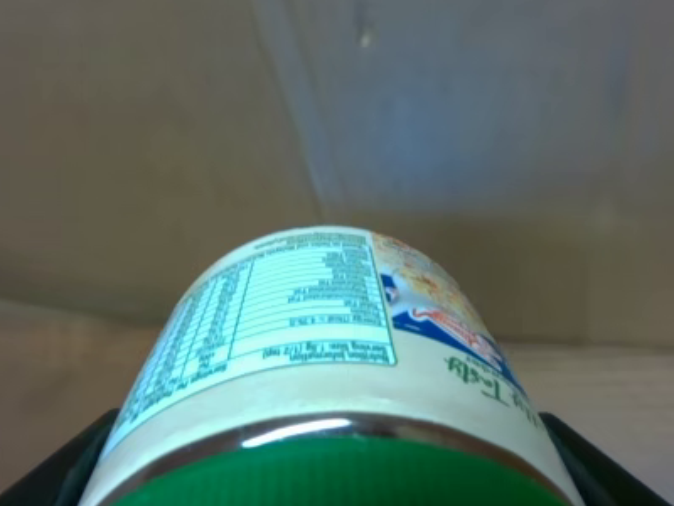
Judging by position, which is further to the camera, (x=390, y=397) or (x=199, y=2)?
(x=199, y=2)

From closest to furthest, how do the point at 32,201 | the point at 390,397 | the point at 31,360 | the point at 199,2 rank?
1. the point at 390,397
2. the point at 199,2
3. the point at 32,201
4. the point at 31,360

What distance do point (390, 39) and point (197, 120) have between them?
114 mm

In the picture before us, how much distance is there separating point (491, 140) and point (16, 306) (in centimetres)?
47.1

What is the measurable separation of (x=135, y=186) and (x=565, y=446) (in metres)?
0.315

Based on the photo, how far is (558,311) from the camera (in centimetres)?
32.5

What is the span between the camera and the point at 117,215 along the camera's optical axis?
1.217 feet

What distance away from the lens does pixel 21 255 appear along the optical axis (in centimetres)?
45.4

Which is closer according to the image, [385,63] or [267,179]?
[385,63]

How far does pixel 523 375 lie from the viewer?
342 mm

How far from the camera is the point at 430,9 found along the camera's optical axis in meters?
0.204

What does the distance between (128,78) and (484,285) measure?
0.226 m

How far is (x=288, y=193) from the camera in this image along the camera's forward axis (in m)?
0.306

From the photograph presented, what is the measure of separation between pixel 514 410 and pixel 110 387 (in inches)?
16.10

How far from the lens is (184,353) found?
0.260 feet

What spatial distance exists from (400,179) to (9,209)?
11.94 inches

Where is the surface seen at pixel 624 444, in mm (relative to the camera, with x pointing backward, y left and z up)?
(-300, -160, -106)

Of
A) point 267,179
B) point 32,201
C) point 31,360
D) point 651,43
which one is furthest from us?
point 31,360

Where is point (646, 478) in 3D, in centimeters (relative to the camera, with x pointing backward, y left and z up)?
(-28.6, -16.4, -11.9)

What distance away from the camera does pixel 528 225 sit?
279 mm

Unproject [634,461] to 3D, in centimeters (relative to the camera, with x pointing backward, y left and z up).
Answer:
(-29.3, -16.1, -11.3)

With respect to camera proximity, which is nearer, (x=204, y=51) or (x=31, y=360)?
(x=204, y=51)

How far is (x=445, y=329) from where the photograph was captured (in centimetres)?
7.9
